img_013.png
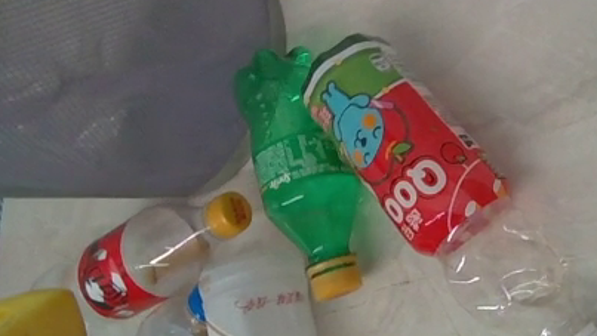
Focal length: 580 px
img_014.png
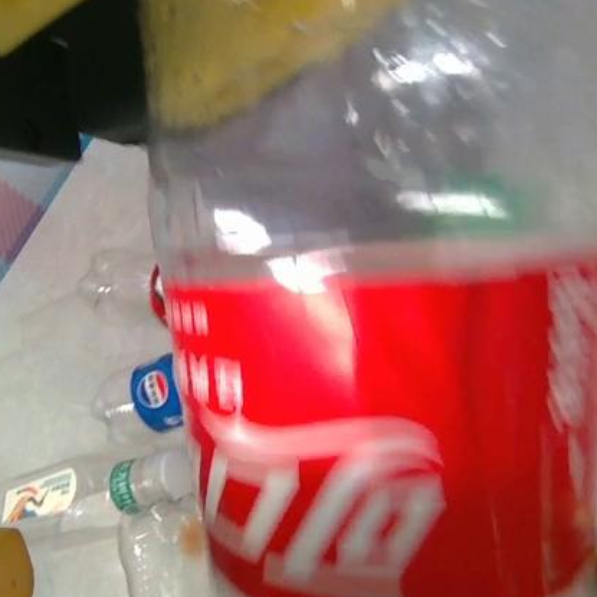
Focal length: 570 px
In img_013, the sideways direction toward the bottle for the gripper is right.
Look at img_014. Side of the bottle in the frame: left.
